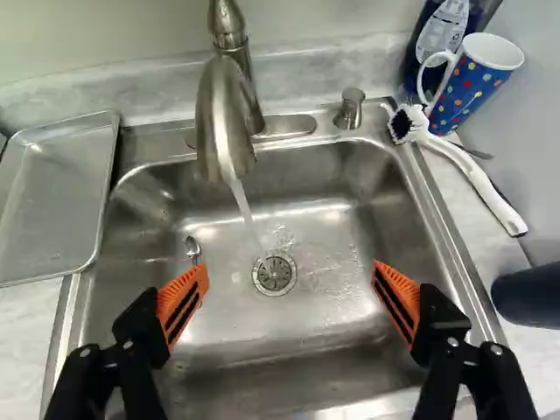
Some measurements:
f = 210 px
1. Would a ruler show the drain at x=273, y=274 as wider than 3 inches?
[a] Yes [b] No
a
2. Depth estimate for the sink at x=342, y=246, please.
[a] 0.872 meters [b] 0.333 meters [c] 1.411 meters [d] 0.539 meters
d
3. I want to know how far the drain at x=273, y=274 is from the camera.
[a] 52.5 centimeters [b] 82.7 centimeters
a
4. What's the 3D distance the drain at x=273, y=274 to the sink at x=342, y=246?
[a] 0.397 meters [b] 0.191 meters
b
